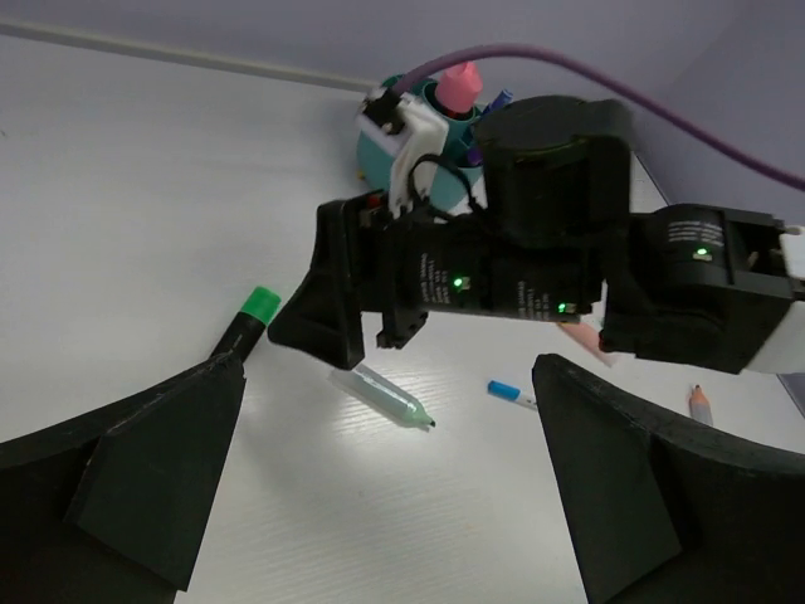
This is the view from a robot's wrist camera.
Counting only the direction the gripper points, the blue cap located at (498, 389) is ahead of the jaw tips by 16.5 cm.
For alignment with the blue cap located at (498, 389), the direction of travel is right.
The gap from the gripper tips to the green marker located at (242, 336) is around 28.4 cm.
